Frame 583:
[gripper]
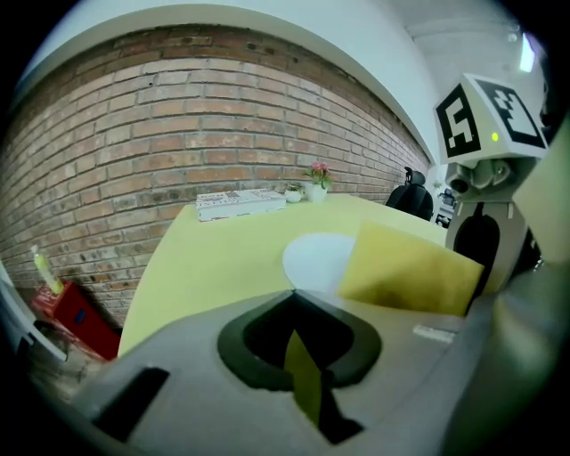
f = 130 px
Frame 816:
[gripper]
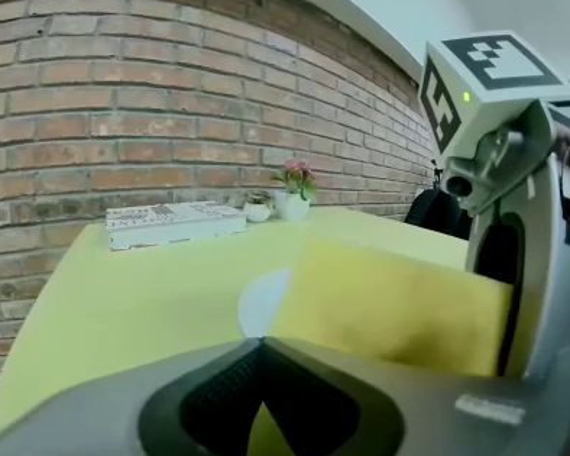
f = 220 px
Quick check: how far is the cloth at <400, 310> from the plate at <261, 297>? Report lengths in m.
~0.119 metres.
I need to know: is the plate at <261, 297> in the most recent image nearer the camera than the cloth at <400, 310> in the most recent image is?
Nope.
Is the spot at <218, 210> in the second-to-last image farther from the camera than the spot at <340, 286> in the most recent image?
Yep.
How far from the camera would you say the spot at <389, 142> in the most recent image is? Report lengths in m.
~0.988 metres.
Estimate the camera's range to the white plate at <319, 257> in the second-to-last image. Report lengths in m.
~0.187 metres.
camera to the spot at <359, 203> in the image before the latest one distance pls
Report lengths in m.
~0.538 metres.
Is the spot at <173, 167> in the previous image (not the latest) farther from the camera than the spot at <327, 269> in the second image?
Yep.
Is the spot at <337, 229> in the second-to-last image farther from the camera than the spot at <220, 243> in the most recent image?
Nope.
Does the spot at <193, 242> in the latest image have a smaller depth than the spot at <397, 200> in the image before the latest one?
Yep.
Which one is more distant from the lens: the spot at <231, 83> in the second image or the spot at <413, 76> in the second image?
The spot at <413, 76> in the second image.
